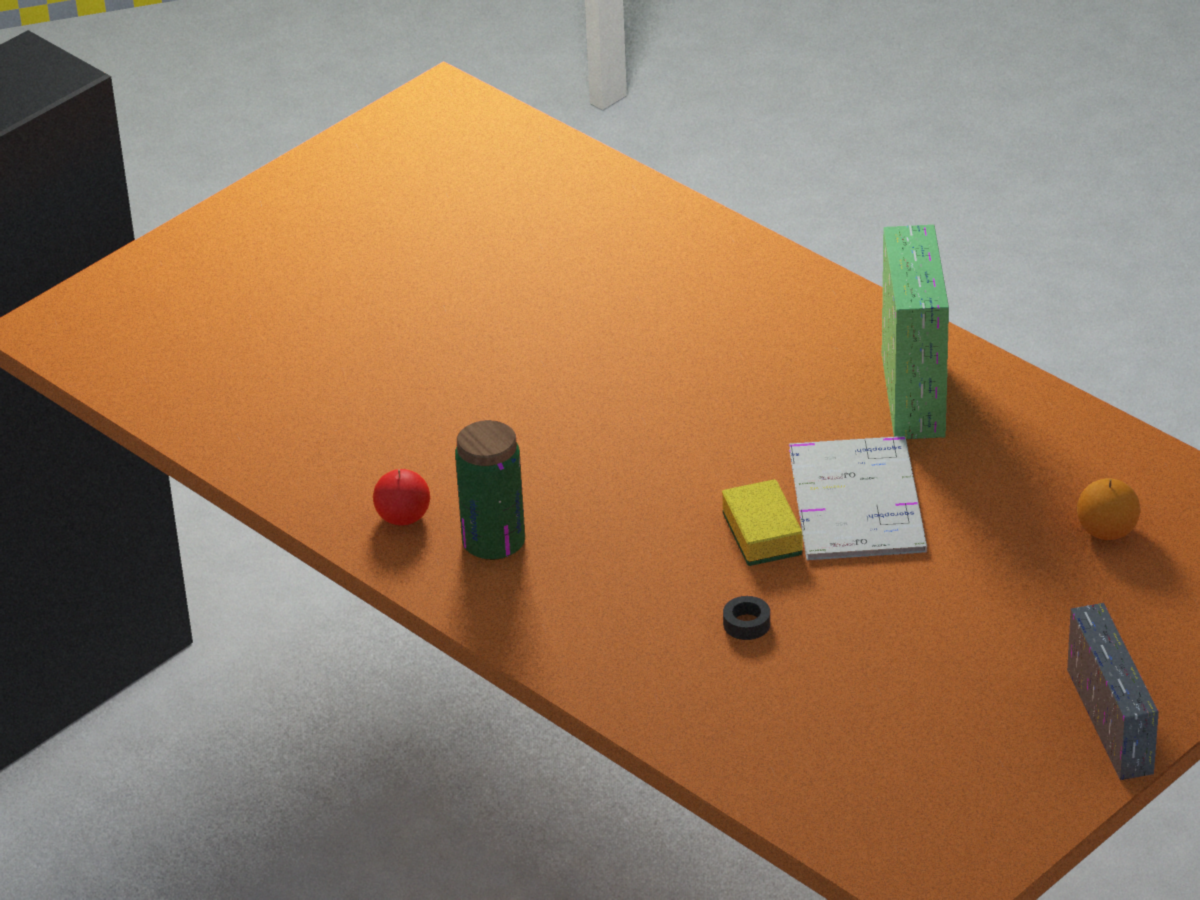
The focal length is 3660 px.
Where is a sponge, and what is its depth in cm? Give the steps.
Position in the image: (762, 522)
Endpoints: (734, 535), (790, 509)
Apparent size = √((790 - 734)² + (535 - 509)²) = 62 px
True size ≈ 7.4 cm
Distance = focal length · true size / apparent size = 3660 · 7.4 / 62 = 436.8 cm
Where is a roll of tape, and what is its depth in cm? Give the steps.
Position in the image: (746, 608)
Endpoints: (723, 618), (770, 618)
Apparent size = 770 - 723 = 47 px
True size ≈ 5.2 cm
Distance = focal length · true size / apparent size = 3660 · 5.2 / 47 = 404.9 cm
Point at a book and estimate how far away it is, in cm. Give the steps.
Position in the image: (857, 498)
Endpoints: (798, 502), (916, 494)
Apparent size = √((916 - 798)² + (502 - 494)²) = 118 px
True size ≈ 13.6 cm
Distance = focal length · true size / apparent size = 3660 · 13.6 / 118 = 421.8 cm
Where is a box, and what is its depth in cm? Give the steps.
Position in the image: (915, 331)
Endpoints: (915, 225), (915, 438)
Apparent size = 438 - 225 = 213 px
True size ≈ 25.0 cm
Distance = focal length · true size / apparent size = 3660 · 25.0 / 213 = 429.6 cm
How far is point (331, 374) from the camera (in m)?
4.444
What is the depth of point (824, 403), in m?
4.363
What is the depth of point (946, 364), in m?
4.236
